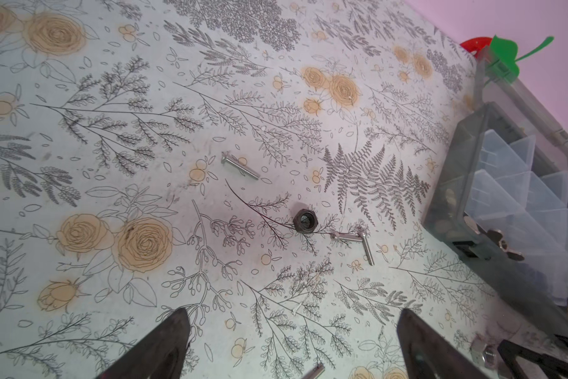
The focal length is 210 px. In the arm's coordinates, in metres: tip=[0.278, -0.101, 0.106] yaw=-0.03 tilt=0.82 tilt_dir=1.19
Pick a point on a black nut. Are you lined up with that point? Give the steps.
Black nut: at (305, 222)
Going straight down, the gripper lands at: (257, 290)
Offset right in the picture ≈ 0.045 m
Offset up in the picture ≈ 0.058 m
Picture right, in the arm's axes = (cos(yaw), sin(yaw)) = (cos(-0.03), sin(-0.03)) = (1.000, -0.030)
Picture up, in the arm's axes = (-sin(yaw), cos(yaw)) = (0.030, 1.000)
Move = offset right · picture right + offset up · picture up = 0.045 · (1.000, -0.030) + 0.058 · (0.030, 1.000) = (0.047, 0.057) m
Goal = tip + move = (0.278, -0.101) + (0.047, 0.057) = (0.325, -0.044) m
Distance to move = √(0.047² + 0.057²) = 0.074 m
Lined up (within 0.02 m)? 0.074 ≥ 0.02, so no
